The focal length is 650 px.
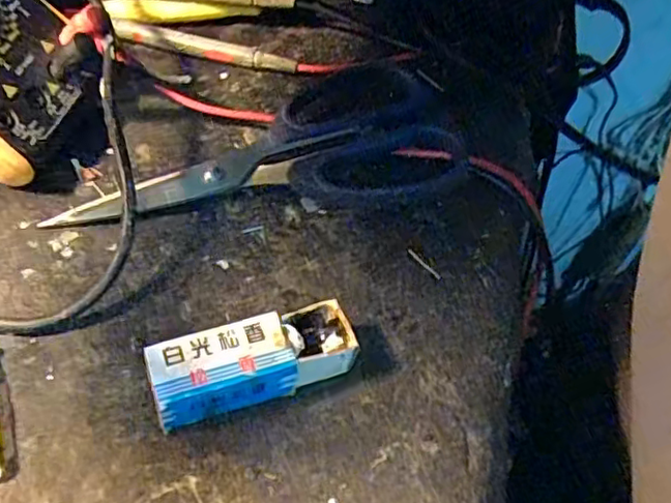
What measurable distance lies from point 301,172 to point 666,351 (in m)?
0.168

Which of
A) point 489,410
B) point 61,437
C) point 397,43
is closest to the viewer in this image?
point 61,437

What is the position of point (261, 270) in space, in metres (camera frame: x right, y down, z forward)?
(-0.030, 0.008, 0.255)

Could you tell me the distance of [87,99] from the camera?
0.274 meters

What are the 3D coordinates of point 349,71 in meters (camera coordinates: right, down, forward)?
(0.006, -0.092, 0.330)

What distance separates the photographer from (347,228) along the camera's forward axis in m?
0.275

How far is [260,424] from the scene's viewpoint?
21.6 cm

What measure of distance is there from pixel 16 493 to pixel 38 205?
0.389 ft

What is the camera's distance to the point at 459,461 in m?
0.219

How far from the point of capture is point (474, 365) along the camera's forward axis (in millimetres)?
242

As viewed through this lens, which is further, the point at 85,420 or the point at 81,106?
the point at 81,106

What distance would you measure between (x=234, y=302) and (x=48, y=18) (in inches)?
6.05

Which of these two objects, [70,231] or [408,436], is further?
[70,231]

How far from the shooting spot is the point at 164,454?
204mm

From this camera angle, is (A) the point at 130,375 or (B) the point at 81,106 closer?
(A) the point at 130,375

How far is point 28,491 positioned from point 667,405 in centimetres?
25.2

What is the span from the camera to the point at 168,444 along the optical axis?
206mm

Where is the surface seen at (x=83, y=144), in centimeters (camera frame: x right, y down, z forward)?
(-11.3, -4.8, 27.8)

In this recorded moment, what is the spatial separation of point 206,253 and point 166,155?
0.061 m

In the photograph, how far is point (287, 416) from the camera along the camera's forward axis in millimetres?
218

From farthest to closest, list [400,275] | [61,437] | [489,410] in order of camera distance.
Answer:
[400,275], [489,410], [61,437]

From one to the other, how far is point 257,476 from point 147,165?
0.147 meters

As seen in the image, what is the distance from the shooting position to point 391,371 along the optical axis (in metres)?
0.234
